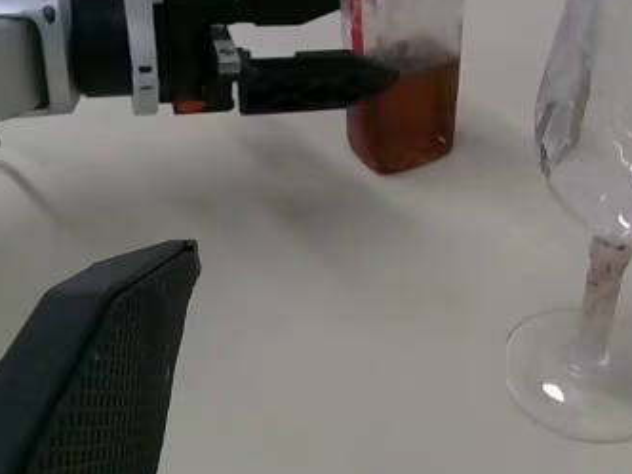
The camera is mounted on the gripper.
Prompt: Depth ordering question: the surface at x=564, y=46 in front of the surface at x=343, y=58 relative to the camera?
(a) Yes
(b) No
Response: a

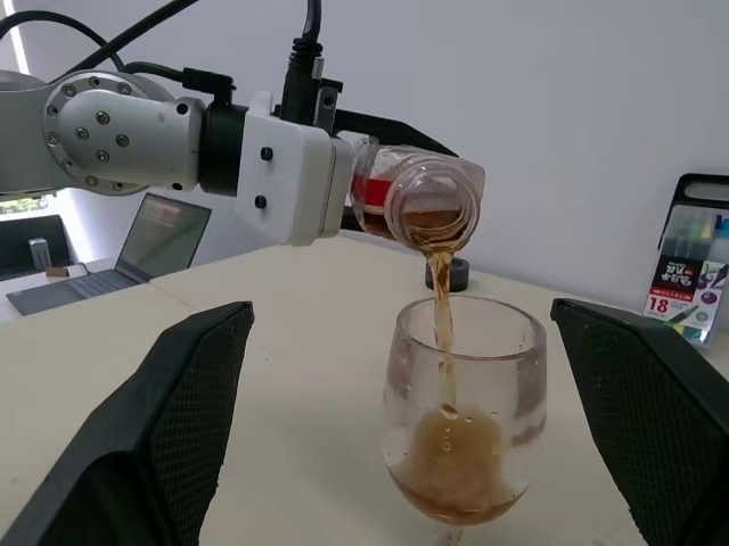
Prompt: Depth ordering question: the surface at x=117, y=121 in front of the surface at x=273, y=176 relative to the camera?
(a) Yes
(b) No
Response: b

